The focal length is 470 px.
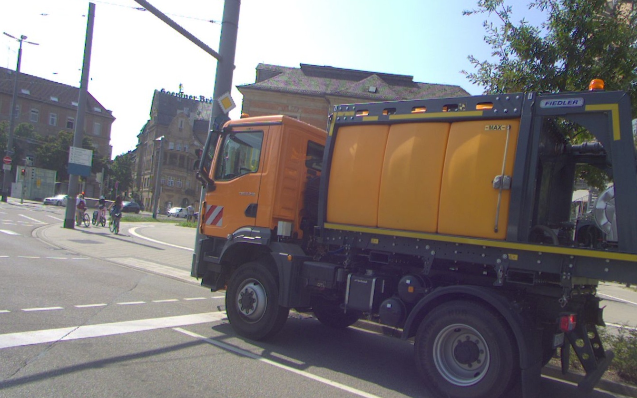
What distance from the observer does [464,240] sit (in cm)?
459

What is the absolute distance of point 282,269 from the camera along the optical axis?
601 cm

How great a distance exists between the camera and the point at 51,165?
76.6m

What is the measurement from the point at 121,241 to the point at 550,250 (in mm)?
18506

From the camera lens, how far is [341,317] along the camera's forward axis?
25.5 ft

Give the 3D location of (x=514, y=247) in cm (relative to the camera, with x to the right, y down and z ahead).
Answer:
(185, 44, 429)

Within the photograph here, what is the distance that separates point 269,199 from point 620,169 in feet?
15.1

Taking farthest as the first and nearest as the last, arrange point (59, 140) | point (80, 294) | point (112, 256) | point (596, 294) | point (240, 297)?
1. point (59, 140)
2. point (112, 256)
3. point (80, 294)
4. point (240, 297)
5. point (596, 294)

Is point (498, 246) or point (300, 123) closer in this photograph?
point (498, 246)

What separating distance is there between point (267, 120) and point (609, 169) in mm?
4594

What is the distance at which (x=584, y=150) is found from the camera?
5.56 m

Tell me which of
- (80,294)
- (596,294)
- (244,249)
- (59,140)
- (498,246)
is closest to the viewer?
(498,246)

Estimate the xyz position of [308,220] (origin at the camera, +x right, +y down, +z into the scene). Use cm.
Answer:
(-16, 34, 743)

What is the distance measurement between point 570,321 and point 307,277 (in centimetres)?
306

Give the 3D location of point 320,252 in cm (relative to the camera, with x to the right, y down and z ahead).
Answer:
(4, 78, 712)

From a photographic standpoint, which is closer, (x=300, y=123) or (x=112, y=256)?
(x=300, y=123)

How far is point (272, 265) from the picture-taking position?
705 centimetres

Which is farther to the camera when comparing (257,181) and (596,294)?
(257,181)

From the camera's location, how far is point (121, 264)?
13287 mm

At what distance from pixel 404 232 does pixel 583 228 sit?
264 centimetres

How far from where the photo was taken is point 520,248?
4.25 meters

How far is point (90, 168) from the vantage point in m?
24.2

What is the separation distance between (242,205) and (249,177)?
0.39 m
